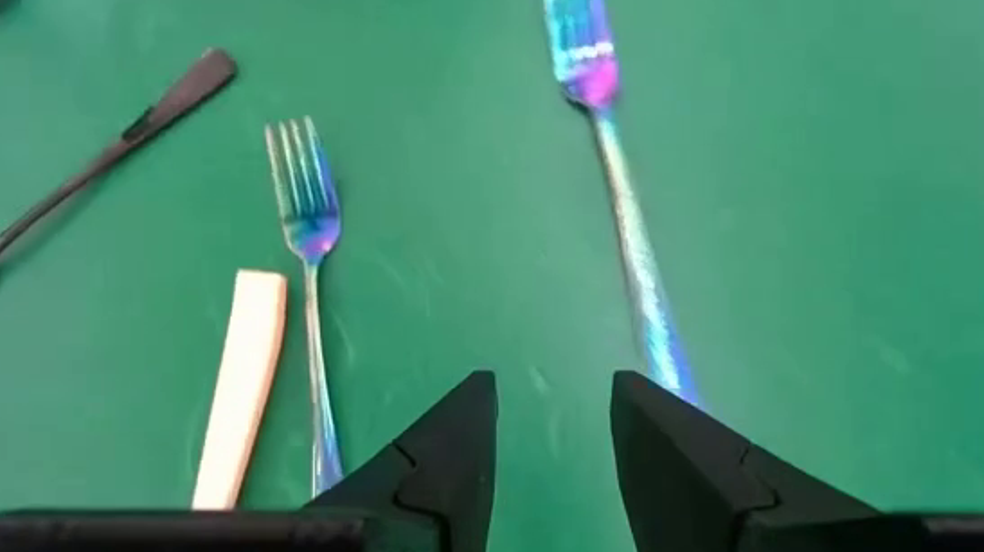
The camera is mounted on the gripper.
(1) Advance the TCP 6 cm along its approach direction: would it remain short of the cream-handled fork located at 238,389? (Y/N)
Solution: Y.
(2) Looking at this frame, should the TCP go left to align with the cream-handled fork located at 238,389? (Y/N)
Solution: Y.
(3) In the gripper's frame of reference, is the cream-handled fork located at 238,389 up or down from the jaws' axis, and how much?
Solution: 5.2 cm down.
